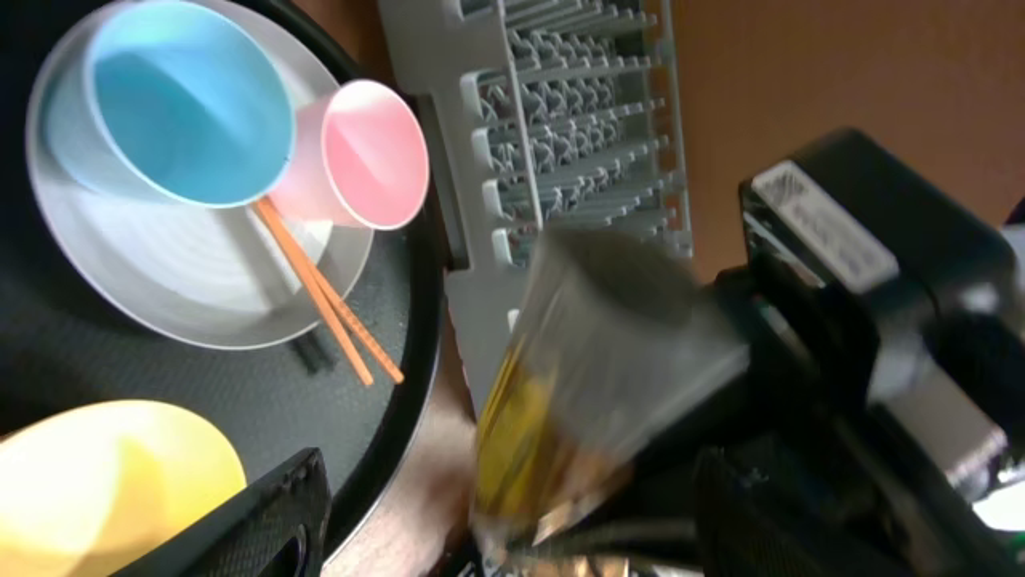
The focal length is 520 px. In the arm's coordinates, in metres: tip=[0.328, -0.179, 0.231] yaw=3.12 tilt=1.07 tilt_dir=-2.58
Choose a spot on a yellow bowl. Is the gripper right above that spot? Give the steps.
Yellow bowl: pixel (119, 470)
Going straight down, the gripper lands at: (49, 377)
Offset right in the picture ≈ 0.027 m
Offset up in the picture ≈ -0.046 m
Picture right, in the arm's axes = (cos(yaw), sin(yaw)) = (cos(3.12), sin(3.12)) = (-1.000, 0.022)
Picture up, in the arm's axes = (-sin(yaw), cos(yaw)) = (-0.022, -1.000)
Move = offset right · picture right + offset up · picture up = 0.027 · (-1.000, 0.022) + (-0.046) · (-0.022, -1.000) = (-0.026, 0.047) m
Goal = tip + move = (0.328, -0.179) + (-0.026, 0.047) = (0.302, -0.132) m
Distance to move = √((-0.026)² + 0.047²) = 0.054 m
Lined up (within 0.02 m)? 0.054 ≥ 0.02, so no
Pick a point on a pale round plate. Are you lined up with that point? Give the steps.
Pale round plate: pixel (183, 263)
Going straight down, the gripper lands at: (49, 377)
Offset right in the picture ≈ 0.052 m
Offset up in the picture ≈ 0.055 m
Picture right, in the arm's axes = (cos(yaw), sin(yaw)) = (cos(3.12), sin(3.12)) = (-1.000, 0.022)
Picture up, in the arm's axes = (-sin(yaw), cos(yaw)) = (-0.022, -1.000)
Move = offset right · picture right + offset up · picture up = 0.052 · (-1.000, 0.022) + 0.055 · (-0.022, -1.000) = (-0.053, -0.054) m
Goal = tip + move = (0.328, -0.179) + (-0.053, -0.054) = (0.275, -0.233) m
Distance to move = √((-0.053)² + (-0.054)²) = 0.076 m
Lined up (within 0.02 m)? 0.076 ≥ 0.02, so no
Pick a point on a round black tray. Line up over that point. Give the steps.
Round black tray: pixel (282, 395)
Going straight down, the gripper lands at: (49, 377)
Offset right in the picture ≈ 0.116 m
Offset up in the picture ≈ -0.021 m
Picture right, in the arm's axes = (cos(yaw), sin(yaw)) = (cos(3.12), sin(3.12)) = (-1.000, 0.022)
Picture up, in the arm's axes = (-sin(yaw), cos(yaw)) = (-0.022, -1.000)
Move = offset right · picture right + offset up · picture up = 0.116 · (-1.000, 0.022) + (-0.021) · (-0.022, -1.000) = (-0.116, 0.024) m
Goal = tip + move = (0.328, -0.179) + (-0.116, 0.024) = (0.212, -0.155) m
Distance to move = √((-0.116)² + 0.024²) = 0.118 m
Lined up to begin with (within 0.02 m)? 0.118 ≥ 0.02, so no
